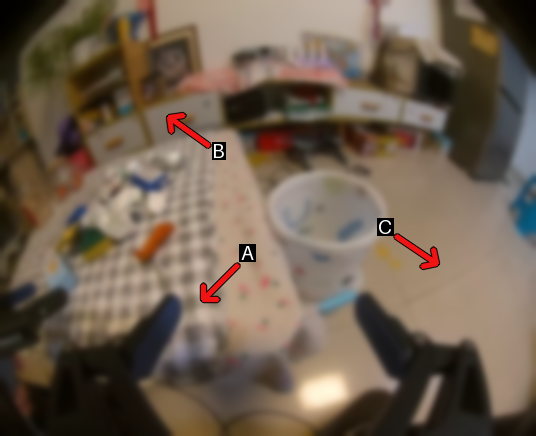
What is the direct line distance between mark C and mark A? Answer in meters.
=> 0.747 meters.
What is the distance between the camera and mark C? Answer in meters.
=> 0.550 meters.
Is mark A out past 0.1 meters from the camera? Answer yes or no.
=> Yes.
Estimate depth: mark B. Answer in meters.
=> 0.752 meters.
